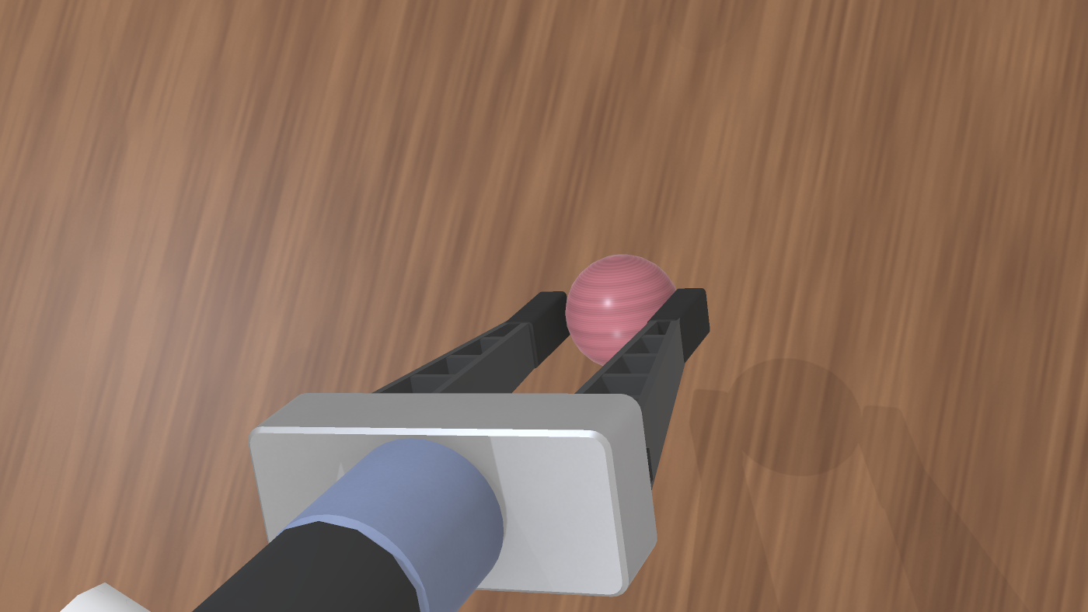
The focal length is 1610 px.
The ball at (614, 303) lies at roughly 0.50m from the camera.
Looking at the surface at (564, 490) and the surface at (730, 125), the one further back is the surface at (730, 125).
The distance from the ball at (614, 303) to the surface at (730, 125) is 0.17m.
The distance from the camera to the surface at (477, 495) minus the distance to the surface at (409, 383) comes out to -0.09m.
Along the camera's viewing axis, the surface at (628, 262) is 0.51m out.
